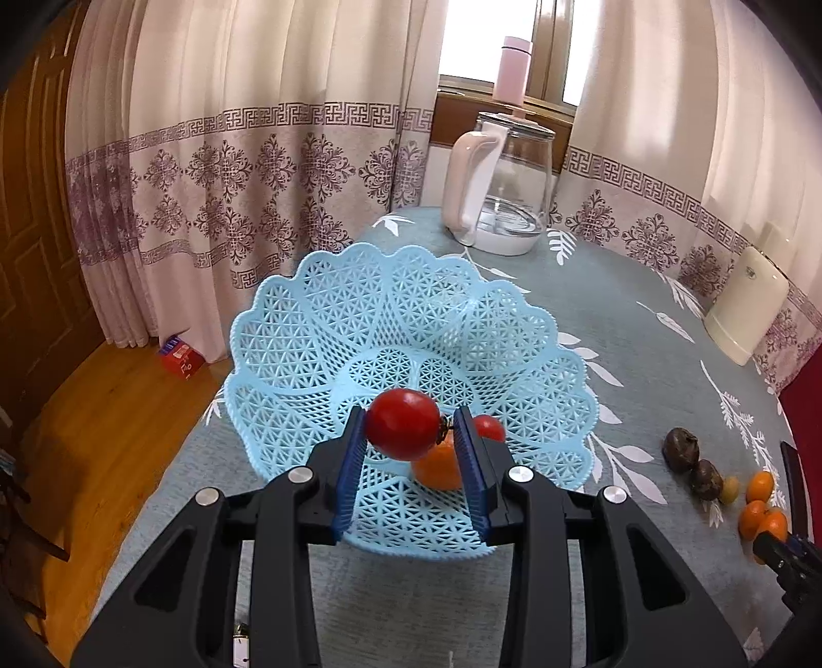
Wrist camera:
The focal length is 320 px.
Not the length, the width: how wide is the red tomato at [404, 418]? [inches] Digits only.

1.1

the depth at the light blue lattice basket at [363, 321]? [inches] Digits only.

9.3

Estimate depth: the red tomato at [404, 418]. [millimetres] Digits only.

109

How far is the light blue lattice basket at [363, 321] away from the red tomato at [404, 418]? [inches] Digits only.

5.4

